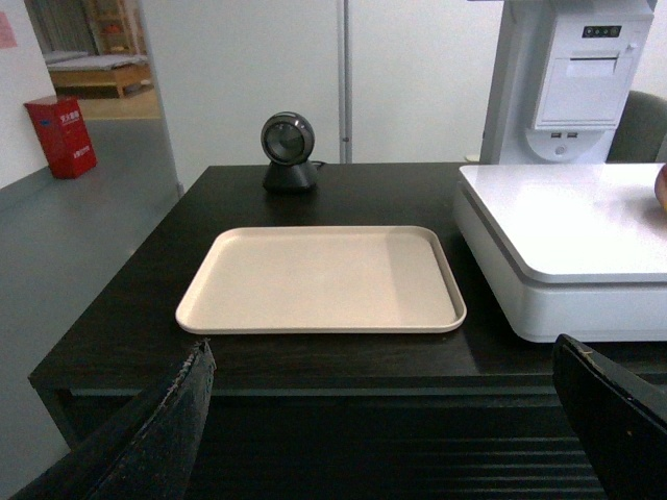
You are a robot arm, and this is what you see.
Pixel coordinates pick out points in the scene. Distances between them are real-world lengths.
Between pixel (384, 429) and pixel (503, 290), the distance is 0.178 metres.
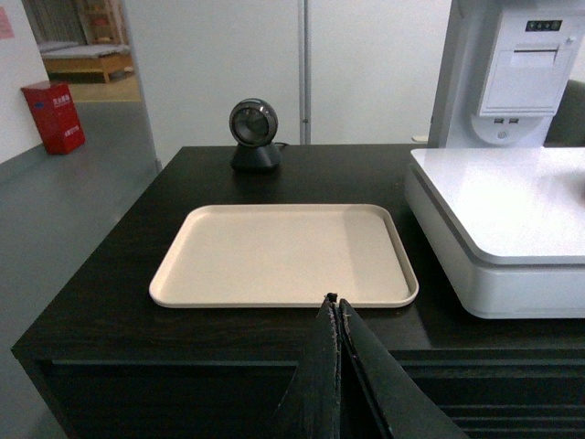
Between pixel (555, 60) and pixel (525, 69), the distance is 0.042 metres.
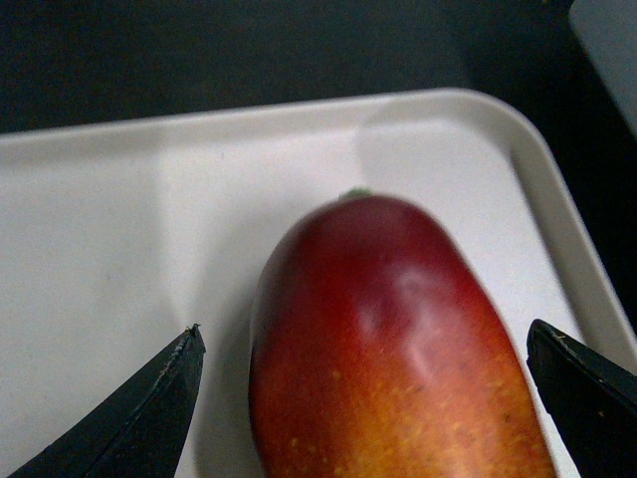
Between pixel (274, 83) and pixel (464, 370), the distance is 0.150 metres.
